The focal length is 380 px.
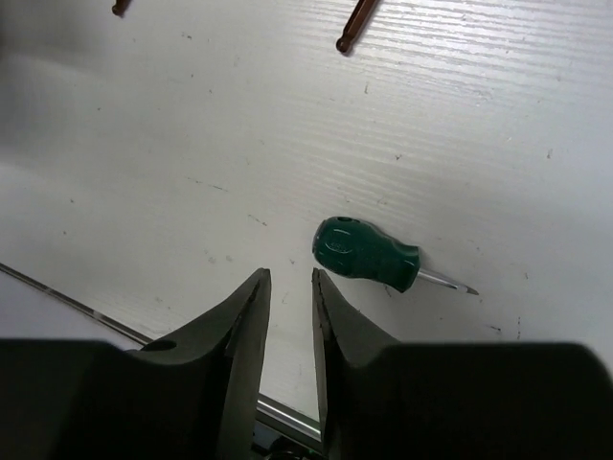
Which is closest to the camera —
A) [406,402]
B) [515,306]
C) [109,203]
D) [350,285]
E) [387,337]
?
[406,402]

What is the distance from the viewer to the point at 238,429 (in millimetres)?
92

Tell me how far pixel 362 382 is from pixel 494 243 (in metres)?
0.191

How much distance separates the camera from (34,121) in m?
0.309

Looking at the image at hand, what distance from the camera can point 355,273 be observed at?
0.214 metres

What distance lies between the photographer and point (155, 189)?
0.283 m

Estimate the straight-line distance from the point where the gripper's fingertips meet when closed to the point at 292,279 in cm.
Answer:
11.5

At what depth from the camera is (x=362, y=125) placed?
0.216 metres

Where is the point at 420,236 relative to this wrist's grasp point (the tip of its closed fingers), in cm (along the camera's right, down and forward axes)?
(7.4, -1.6, 7.3)

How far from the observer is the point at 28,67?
294mm

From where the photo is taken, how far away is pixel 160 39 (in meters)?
0.247

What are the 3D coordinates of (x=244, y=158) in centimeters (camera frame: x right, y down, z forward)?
(-4.1, -5.1, 25.0)

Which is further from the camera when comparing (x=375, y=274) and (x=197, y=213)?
(x=197, y=213)

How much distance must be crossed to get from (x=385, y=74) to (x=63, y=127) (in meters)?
0.257

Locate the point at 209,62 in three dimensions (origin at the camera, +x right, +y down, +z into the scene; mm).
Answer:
(-62, -111, 239)

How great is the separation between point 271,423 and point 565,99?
0.296 metres

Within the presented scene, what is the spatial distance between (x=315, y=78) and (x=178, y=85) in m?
0.098

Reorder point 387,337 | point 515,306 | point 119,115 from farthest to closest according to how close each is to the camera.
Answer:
point 119,115, point 515,306, point 387,337

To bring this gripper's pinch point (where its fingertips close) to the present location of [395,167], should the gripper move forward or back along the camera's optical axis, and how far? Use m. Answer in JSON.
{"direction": "forward", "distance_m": 0.068}

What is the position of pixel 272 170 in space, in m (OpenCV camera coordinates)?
(-0.022, -0.043, 0.245)

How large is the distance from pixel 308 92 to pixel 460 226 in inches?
4.64

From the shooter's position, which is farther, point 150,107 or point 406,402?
point 150,107

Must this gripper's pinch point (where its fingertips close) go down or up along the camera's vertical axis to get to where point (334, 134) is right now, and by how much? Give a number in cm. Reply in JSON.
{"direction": "up", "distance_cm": 7.7}

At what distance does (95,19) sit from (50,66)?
0.060 meters

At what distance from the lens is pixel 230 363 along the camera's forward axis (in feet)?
0.262

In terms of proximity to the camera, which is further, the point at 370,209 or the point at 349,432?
the point at 370,209

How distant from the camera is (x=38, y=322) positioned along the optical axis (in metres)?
0.386
